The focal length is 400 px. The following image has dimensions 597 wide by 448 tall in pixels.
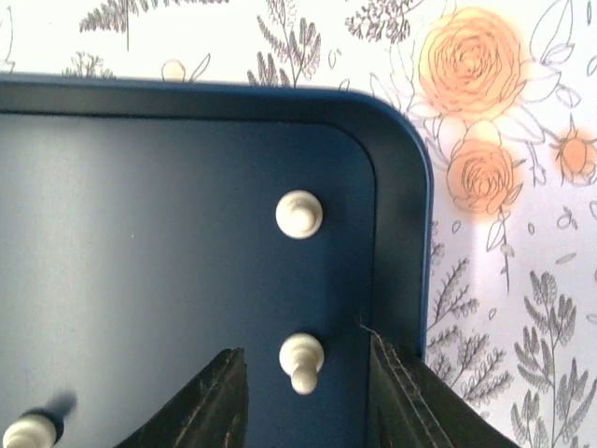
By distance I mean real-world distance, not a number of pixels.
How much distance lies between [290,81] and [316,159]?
0.028m

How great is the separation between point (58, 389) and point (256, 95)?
0.403ft

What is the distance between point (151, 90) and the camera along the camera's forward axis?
10.5cm

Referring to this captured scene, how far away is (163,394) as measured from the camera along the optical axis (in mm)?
144

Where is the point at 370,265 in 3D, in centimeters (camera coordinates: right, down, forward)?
(2.6, 1.5, 14.4)

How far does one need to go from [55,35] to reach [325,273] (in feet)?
0.394

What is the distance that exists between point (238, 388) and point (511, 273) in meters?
0.116

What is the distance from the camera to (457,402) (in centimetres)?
6.4

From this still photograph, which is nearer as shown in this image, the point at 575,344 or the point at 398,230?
the point at 398,230

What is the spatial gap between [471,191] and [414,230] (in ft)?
0.137

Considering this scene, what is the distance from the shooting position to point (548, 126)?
0.479 ft

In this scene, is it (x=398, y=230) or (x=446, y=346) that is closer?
(x=398, y=230)

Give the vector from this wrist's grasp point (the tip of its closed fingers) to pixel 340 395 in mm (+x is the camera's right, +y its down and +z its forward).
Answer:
(11, 29, 53)

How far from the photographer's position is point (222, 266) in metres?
0.141

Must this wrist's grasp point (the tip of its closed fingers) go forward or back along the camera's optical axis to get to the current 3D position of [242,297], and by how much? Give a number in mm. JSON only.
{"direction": "forward", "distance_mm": 48}

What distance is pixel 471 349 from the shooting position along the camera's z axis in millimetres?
152

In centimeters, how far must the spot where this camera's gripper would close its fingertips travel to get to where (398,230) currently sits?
5.5

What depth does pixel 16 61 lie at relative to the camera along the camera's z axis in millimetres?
133

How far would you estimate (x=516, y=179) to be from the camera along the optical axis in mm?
147

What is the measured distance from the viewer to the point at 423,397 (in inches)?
2.64

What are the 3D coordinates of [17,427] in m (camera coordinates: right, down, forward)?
(-0.096, 0.070, 0.138)

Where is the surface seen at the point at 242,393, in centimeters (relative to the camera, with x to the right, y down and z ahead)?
(-1.3, 3.9, 9.1)

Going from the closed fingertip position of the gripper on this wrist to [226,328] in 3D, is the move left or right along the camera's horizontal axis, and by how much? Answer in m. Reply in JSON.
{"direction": "left", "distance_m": 0.030}

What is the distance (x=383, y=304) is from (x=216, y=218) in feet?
0.215
